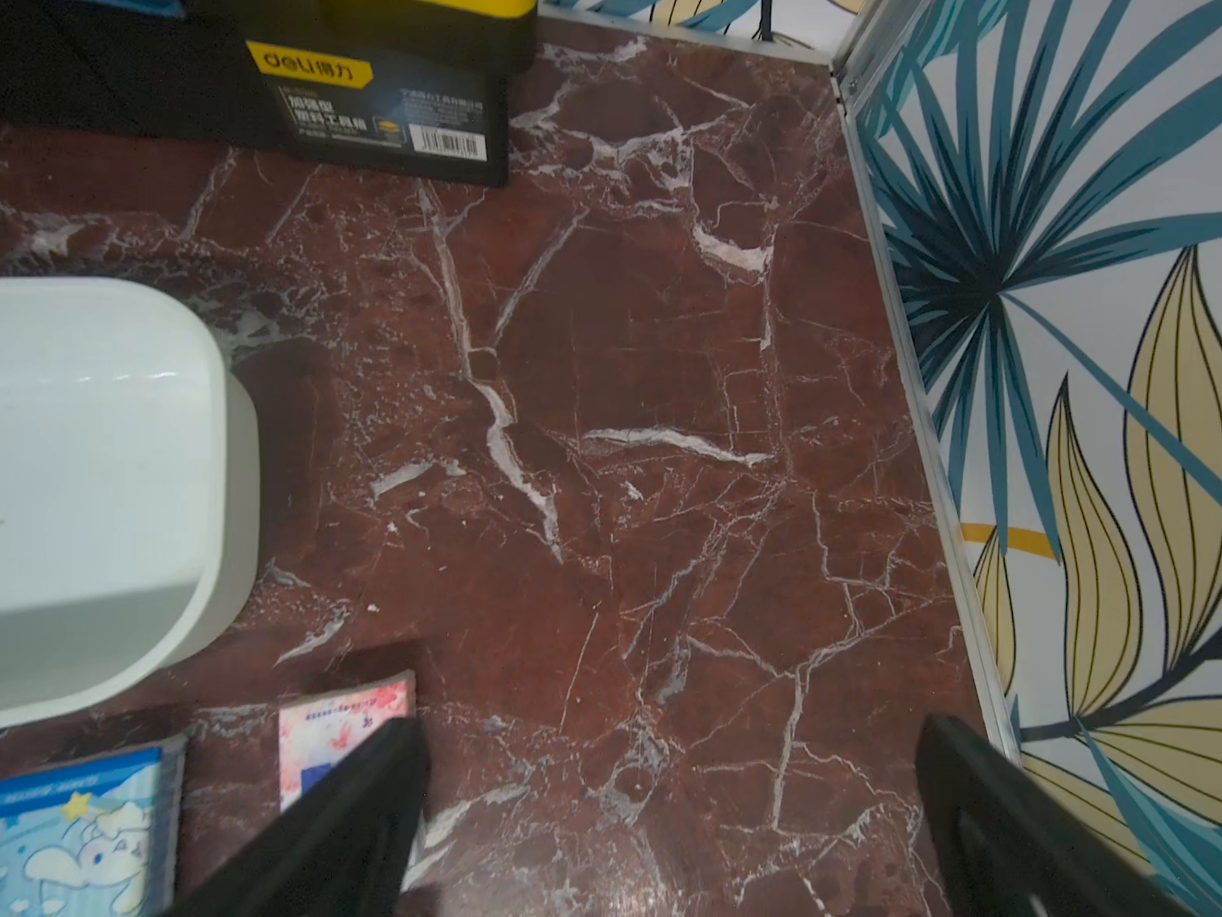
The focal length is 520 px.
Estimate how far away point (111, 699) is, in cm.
24.2
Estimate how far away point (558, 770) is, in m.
0.282
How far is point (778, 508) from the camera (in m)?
0.356
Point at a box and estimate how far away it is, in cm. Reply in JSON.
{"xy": [212, 439], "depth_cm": 22.1}
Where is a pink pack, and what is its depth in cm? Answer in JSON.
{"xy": [335, 732], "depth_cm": 23.7}
